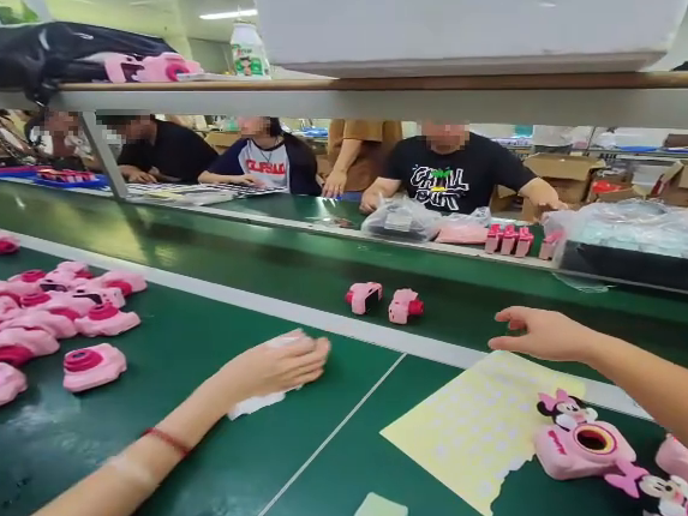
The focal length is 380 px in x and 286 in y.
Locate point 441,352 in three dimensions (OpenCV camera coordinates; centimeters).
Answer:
(15.0, 19.1, 55.0)

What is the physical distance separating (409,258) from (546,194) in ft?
2.09

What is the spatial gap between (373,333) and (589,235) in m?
0.57

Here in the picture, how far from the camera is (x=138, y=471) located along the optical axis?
14.56 inches

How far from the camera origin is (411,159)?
155.4 cm

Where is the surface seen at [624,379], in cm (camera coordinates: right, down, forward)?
(23.5, 13.7, 27.1)

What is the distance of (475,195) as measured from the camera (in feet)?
4.78

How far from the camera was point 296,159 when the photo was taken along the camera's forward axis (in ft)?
6.48

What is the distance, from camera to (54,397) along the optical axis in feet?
1.89

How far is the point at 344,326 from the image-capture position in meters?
0.64

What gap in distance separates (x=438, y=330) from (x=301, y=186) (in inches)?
45.63

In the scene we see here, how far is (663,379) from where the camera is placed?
0.778ft

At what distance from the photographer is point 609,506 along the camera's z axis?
29.2cm

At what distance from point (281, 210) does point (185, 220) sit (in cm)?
50.1

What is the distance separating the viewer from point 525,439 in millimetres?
376

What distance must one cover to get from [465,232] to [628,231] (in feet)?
1.31

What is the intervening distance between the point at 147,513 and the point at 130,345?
369 mm

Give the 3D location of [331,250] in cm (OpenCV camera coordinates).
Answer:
(-2.6, -3.1, 118.5)
